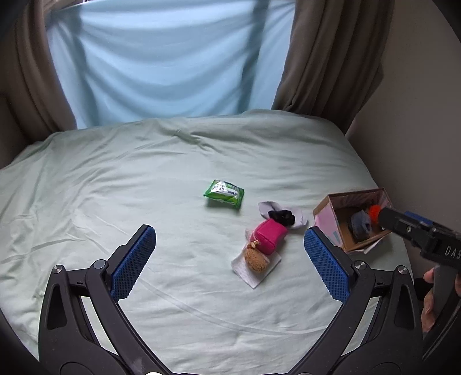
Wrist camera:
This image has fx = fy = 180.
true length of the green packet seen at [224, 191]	9.8cm
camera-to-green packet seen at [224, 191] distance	48.3cm
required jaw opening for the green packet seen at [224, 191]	5.6cm
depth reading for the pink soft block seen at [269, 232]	40.0cm
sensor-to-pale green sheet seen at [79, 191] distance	44.2cm
